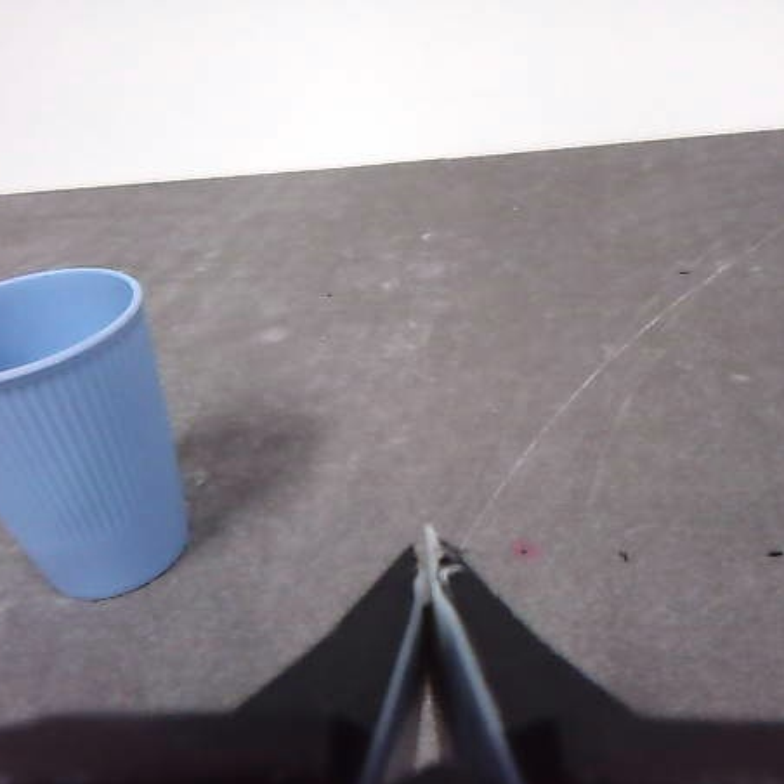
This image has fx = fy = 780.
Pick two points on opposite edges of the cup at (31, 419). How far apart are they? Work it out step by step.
Physical size ≈ 12.2 cm
Edge pixels: (1, 280), (71, 595)
Size in pixels = sqrt((71 - 1)^2 + (595 - 280)^2) = 323 px
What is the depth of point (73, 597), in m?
0.30
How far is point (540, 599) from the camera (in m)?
0.28
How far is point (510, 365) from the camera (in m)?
0.41
